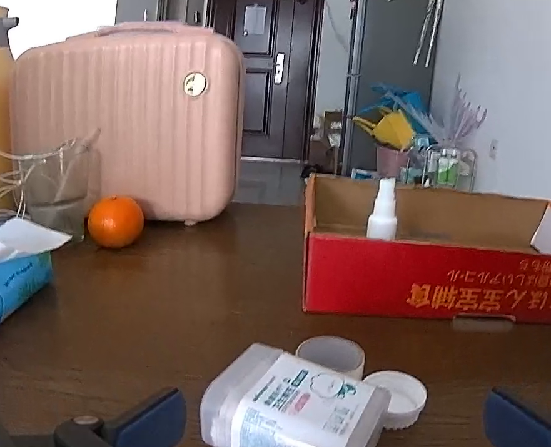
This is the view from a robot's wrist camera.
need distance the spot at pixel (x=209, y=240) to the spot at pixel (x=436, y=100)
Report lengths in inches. around 103.6 inches
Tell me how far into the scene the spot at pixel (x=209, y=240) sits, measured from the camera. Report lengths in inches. around 21.0 inches
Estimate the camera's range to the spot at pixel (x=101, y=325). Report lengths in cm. around 35.2 centimeters
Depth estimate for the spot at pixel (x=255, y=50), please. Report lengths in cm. around 454.2 centimeters
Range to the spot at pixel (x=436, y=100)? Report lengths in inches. around 109.9 inches
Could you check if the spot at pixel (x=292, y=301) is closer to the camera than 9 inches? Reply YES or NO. NO
